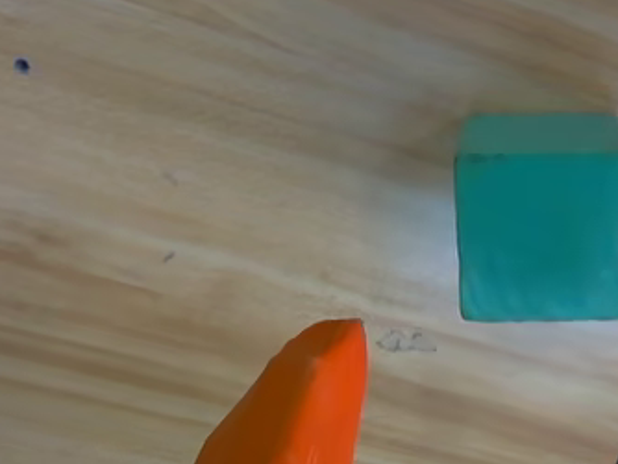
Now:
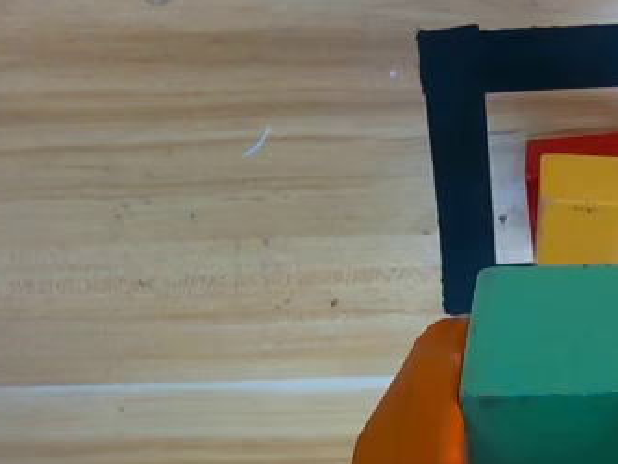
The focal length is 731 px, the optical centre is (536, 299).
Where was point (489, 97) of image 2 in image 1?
out of view
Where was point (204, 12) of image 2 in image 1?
[430, 369]
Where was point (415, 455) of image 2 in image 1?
on the gripper
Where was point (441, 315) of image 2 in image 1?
out of view
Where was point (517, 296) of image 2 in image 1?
moved
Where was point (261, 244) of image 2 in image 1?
out of view
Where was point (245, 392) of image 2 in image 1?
out of view
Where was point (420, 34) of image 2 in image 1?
out of view
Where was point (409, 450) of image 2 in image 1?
on the gripper
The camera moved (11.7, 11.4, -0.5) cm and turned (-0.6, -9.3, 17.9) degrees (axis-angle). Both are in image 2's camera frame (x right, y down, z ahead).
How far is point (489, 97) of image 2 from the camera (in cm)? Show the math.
Same point in image 1: out of view, so can't triangulate
Depth ≈ 24.3 cm
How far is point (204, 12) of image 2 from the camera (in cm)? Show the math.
Same point in image 1: (430, 369)
Lens distortion: small
With the camera's turn undone = (430, 369) rotated by (0.6, 9.3, -17.9) degrees = (573, 371)
Disparity in x = 573 − 204 = 369 px
Pixels from centre = 573 − 536 = 37 px
Depth = (focal length × move right − pixels from centre × move ahead) / disparity = (731 × 11.7 − 37 × (-0.5)) / 369 = (8552.7 − (-18.5)) / 369 = 8571.2 / 369 = 23.2 cm
